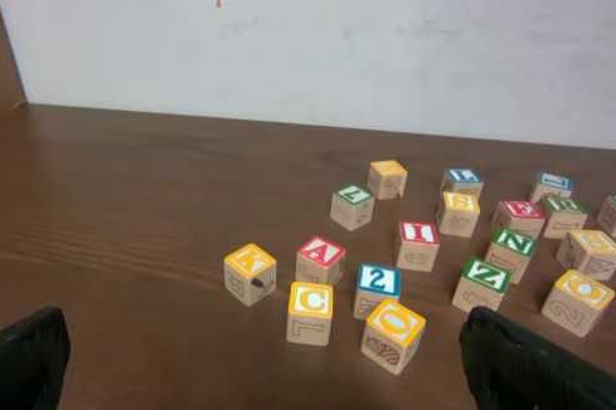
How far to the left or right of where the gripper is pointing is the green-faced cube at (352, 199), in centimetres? right by 8.6
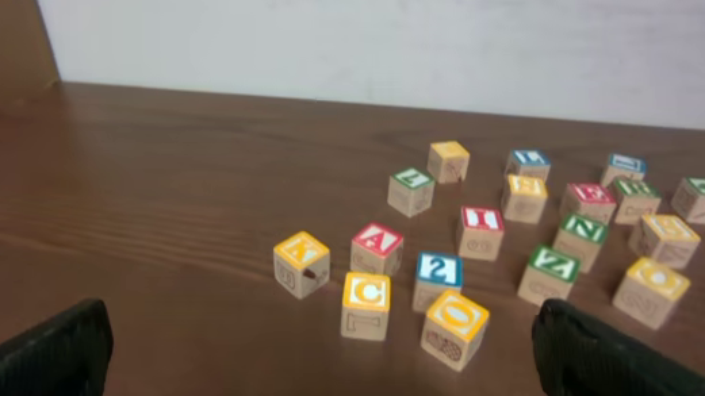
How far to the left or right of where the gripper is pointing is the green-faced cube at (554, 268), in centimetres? right by 16.3
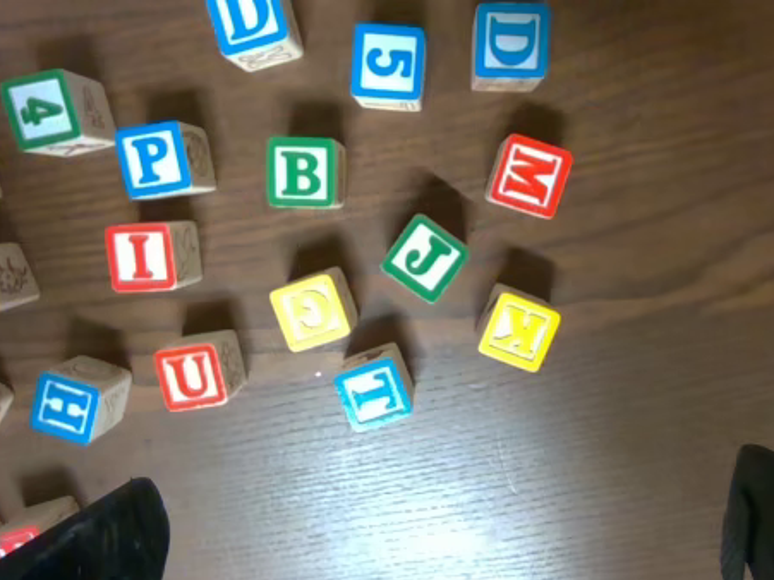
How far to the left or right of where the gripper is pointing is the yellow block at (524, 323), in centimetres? right by 4.3
